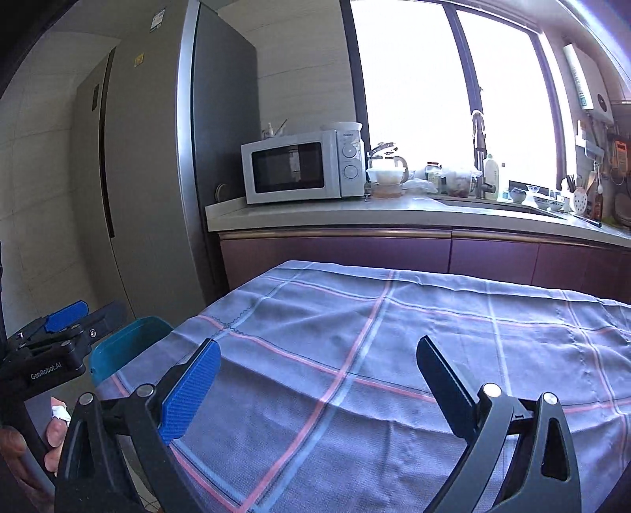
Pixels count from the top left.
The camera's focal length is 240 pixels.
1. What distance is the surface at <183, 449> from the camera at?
approx. 140 mm
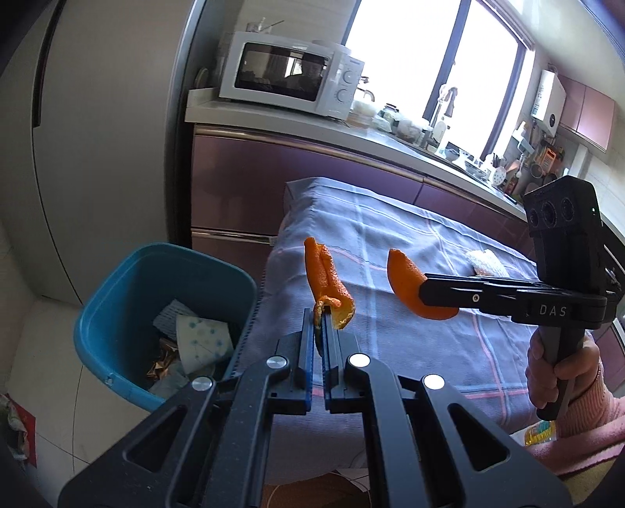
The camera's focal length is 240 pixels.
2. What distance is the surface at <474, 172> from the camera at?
approx. 1233 mm
